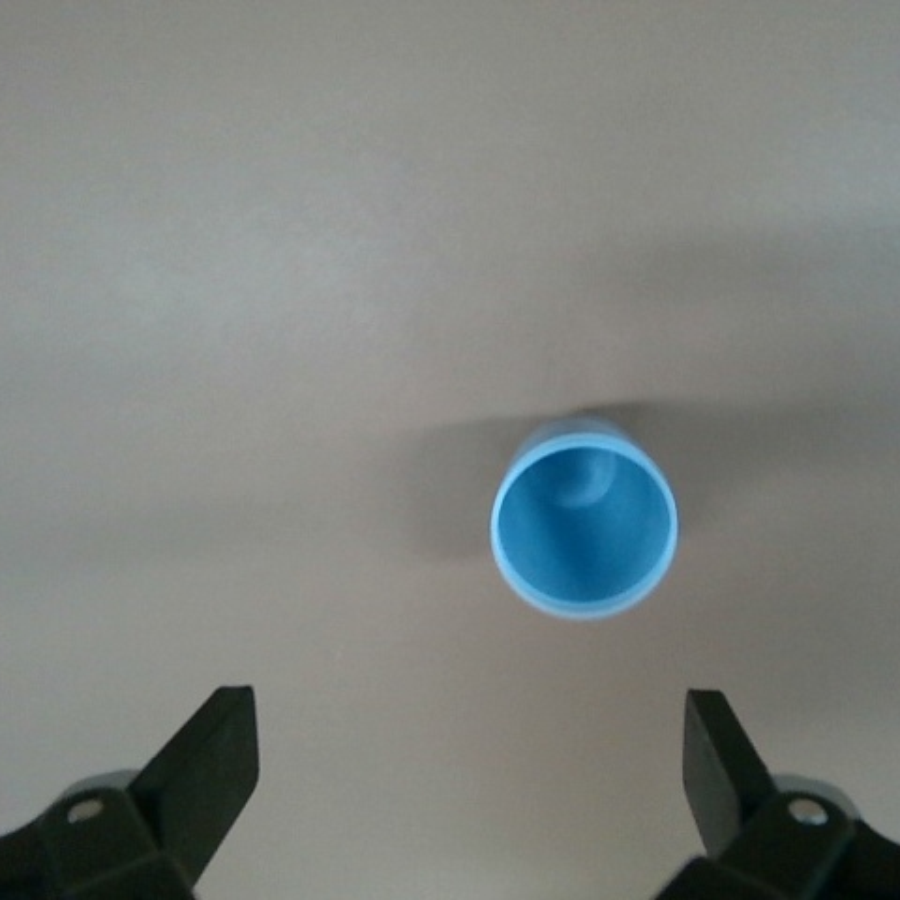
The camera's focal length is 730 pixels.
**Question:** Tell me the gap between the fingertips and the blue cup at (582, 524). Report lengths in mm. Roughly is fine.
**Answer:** 230 mm.

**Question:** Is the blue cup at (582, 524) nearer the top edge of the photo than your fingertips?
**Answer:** Yes.

